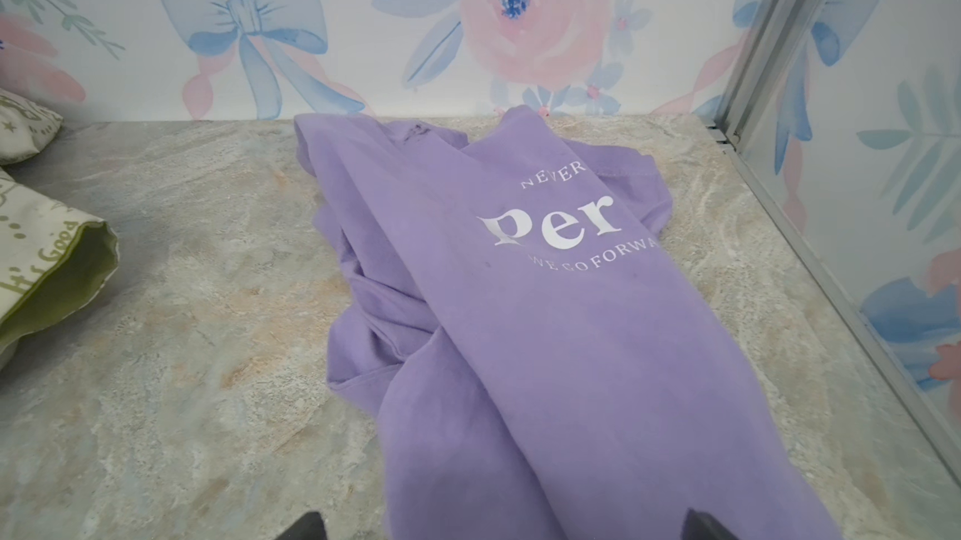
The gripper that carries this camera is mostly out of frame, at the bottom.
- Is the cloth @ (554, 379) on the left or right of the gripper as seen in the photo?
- Right
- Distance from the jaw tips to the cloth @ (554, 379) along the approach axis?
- 2.6 in
